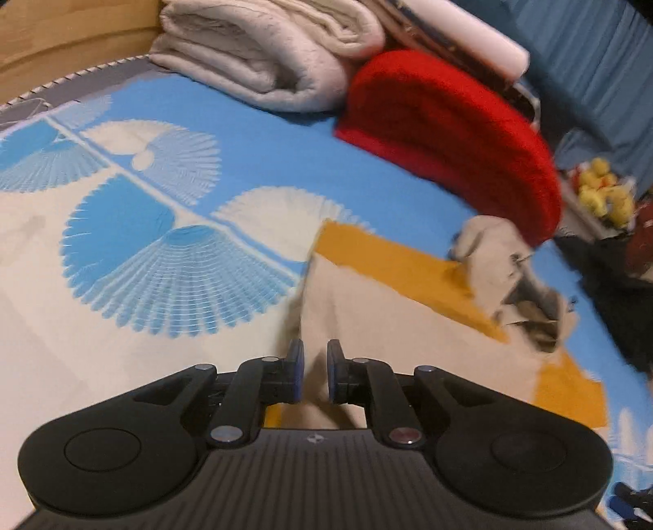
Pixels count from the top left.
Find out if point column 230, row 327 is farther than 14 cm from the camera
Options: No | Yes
Yes
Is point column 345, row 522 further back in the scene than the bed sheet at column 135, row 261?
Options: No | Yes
No
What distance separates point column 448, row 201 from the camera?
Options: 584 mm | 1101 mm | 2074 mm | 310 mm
584 mm
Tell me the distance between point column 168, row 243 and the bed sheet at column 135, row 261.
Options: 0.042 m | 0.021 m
0.042 m
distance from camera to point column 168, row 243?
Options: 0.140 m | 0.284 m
0.284 m
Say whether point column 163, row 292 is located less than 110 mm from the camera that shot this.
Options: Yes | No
No
